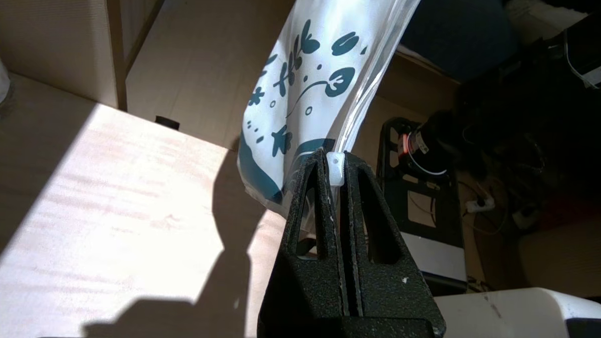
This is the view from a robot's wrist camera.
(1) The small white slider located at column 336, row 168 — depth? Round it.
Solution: 11 centimetres
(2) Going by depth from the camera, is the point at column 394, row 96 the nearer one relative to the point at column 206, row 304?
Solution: Nope
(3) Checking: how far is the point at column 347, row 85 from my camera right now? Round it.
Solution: 14 centimetres
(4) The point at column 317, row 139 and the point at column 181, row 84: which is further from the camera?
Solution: The point at column 181, row 84
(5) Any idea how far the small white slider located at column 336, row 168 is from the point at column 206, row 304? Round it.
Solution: 20 centimetres
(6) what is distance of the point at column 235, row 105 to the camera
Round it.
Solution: 125 centimetres
